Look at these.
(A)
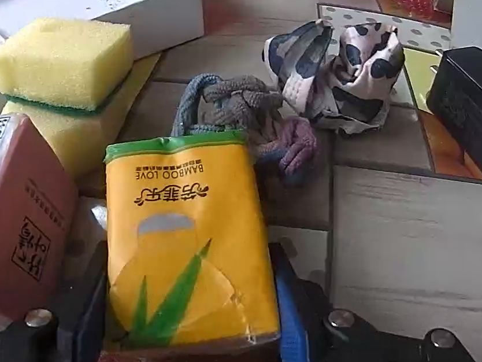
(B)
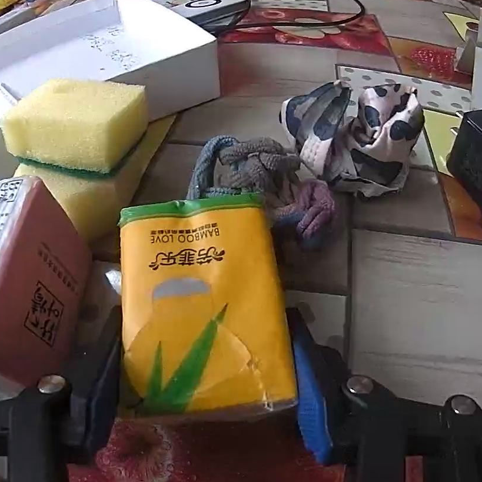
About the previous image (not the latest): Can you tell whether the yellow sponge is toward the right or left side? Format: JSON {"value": "left"}
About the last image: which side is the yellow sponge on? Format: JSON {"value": "left"}
